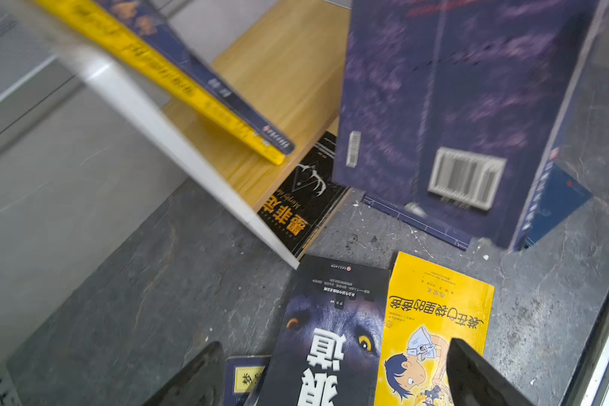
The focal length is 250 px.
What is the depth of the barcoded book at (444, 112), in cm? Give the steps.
Real size ≈ 14.7 cm
Edges: (341, 101), (562, 125)
Apparent size = √((562 − 341)² + (125 − 101)²) = 222 px
Distance from the camera = focal length × real size / apparent size = 250 × 14.7 / 222 = 16.6 cm
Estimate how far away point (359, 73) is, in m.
0.196
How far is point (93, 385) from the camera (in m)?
0.406
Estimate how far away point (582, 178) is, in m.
0.424
